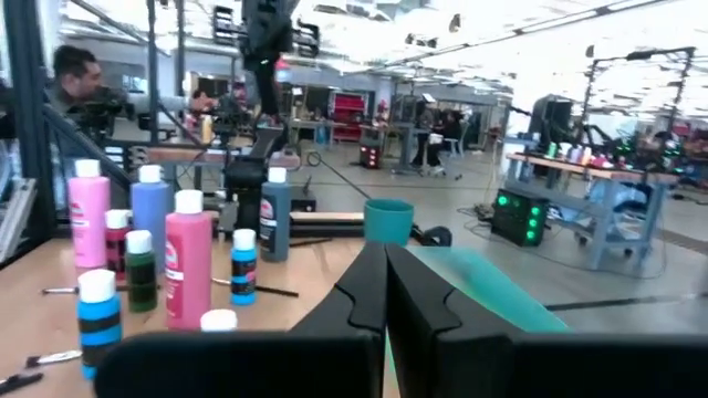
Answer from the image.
Should an alarm that triggers when the pink-red bottle at (188, 253) is left of the gripper in the camera view stay silent? No
If the photo were flipped horizontally, which side would the blue bottle at (100, 302) be on, right or left? Right
If the blue bottle at (100, 302) is the target, which direction of camera turn would correct the aim, right or left? Left
If the pink-red bottle at (188, 253) were nudged away from the picture's centre line, which way would it travel, right or left? Left
